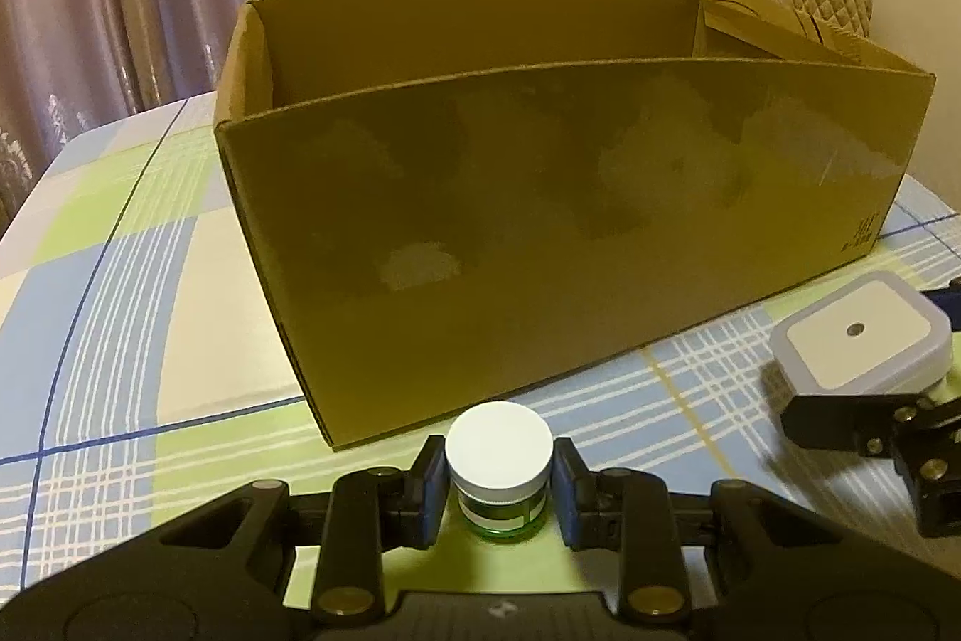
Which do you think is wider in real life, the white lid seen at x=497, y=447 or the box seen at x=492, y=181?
the box

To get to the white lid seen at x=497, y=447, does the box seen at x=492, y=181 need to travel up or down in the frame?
down

